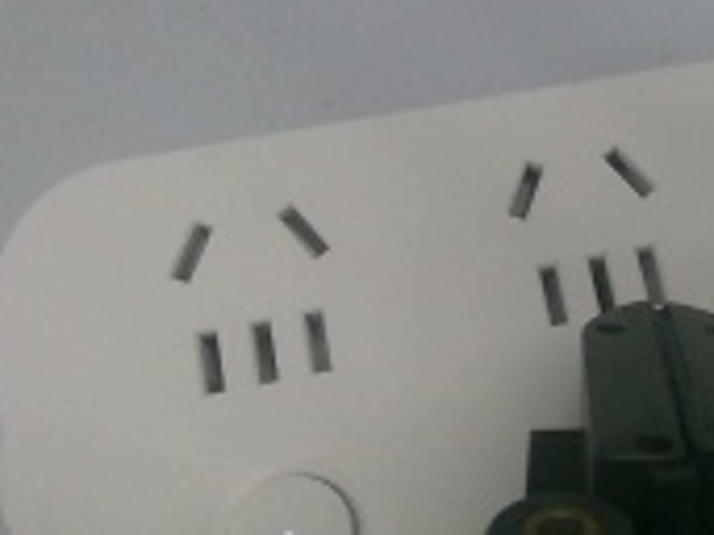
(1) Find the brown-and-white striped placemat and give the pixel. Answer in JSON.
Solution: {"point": null}
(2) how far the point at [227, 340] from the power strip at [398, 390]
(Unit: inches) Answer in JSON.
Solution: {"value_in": 0.8}
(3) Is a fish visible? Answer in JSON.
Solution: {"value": false}
